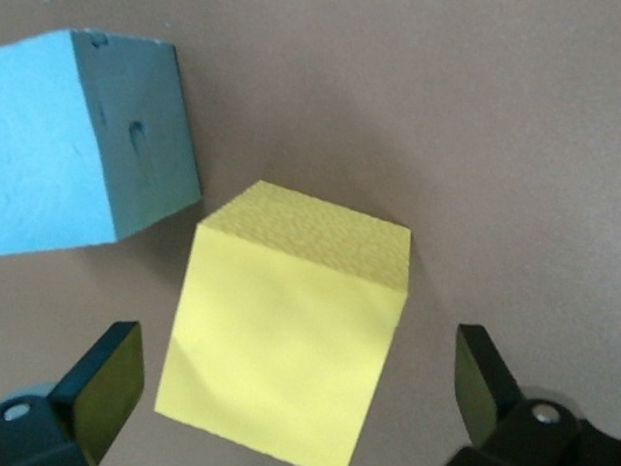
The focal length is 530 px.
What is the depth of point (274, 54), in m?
0.197
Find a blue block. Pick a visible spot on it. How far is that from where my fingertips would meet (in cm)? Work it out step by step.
Where the fingertips would meet: at (299, 358), depth ≈ 16.4 cm
Blue block: at (47, 145), depth ≈ 15.1 cm
Ahead = object depth - fingertip depth = 15.1 - 16.4 = -1.3 cm
Right of the fingertips ≈ -7.1 cm
Down from the fingertips ≈ -6.6 cm
Distance = √(ahead² + right² + down²) = √((-1.3)² + (-7.1)² + (-6.6)²) = 9.8 cm
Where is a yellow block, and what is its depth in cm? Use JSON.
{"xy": [287, 351], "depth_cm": 14.4}
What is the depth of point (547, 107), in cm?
18.5
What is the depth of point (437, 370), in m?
0.206
